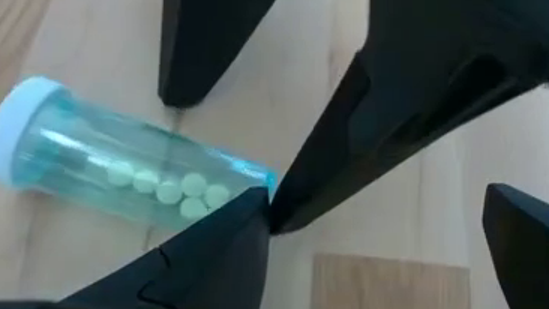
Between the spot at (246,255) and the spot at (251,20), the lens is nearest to the spot at (246,255).
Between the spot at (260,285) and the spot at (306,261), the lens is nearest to the spot at (260,285).
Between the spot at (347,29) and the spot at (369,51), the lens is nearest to the spot at (369,51).
